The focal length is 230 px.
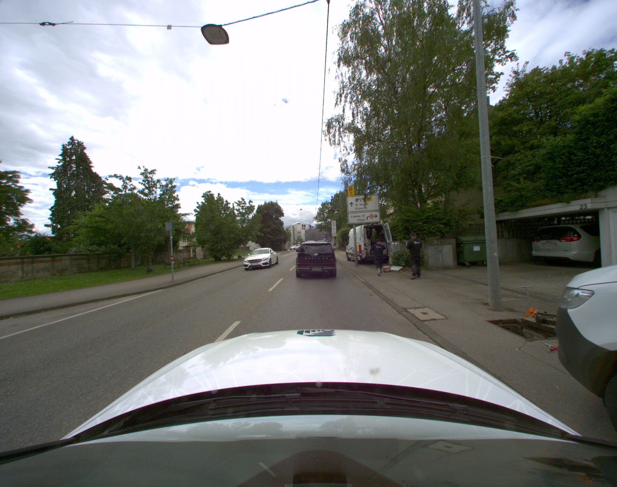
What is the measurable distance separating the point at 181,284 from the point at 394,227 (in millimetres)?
11873

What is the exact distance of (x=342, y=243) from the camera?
1523 inches

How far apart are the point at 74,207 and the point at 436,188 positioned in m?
48.7

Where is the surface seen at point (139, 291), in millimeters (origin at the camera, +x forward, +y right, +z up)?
(9228, -6920, -1934)

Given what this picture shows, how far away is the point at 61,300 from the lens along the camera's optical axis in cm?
764

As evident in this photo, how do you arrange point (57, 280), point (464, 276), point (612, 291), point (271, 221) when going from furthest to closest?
point (271, 221)
point (57, 280)
point (464, 276)
point (612, 291)

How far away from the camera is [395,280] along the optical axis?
874 cm

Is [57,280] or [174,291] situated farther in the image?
[57,280]

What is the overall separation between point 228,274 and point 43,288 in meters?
7.62

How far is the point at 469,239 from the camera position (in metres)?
10.8

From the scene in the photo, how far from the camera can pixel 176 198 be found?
14001 millimetres

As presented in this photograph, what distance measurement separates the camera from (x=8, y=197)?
3330 centimetres

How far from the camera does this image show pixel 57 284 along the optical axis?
10960 millimetres

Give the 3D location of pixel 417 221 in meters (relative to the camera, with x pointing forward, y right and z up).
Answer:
(11.39, 5.19, 0.98)

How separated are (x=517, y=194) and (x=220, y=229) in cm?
2333

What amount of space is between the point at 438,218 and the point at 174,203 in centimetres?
1489

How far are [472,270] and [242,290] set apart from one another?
373 inches

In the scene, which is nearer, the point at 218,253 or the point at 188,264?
the point at 188,264

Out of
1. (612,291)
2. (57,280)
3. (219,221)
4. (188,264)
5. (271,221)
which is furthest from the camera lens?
(271,221)

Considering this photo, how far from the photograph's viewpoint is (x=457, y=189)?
50.6 feet

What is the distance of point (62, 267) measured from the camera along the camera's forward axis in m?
14.5

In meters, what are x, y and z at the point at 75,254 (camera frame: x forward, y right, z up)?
(15.39, -15.81, -0.81)

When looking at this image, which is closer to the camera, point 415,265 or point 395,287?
point 395,287
